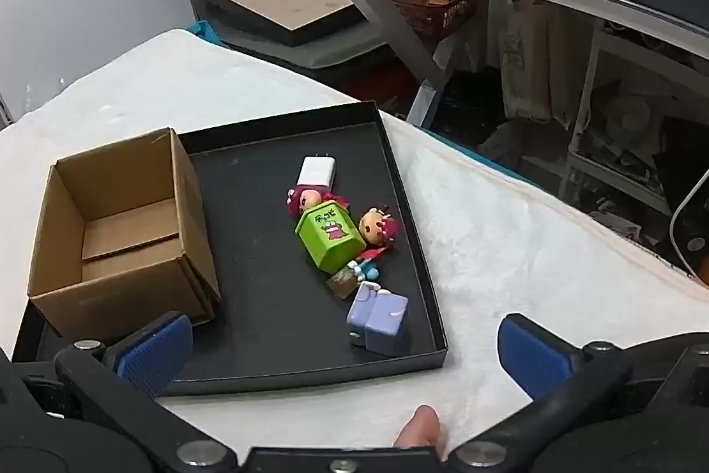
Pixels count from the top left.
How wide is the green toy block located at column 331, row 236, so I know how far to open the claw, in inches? 2.1
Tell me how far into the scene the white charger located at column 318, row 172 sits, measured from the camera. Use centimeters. 52.9
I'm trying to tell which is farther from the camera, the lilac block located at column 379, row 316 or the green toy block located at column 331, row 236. green toy block
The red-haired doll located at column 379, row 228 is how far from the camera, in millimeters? 449
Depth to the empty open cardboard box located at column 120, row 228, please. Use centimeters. 51.0
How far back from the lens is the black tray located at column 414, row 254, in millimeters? 454
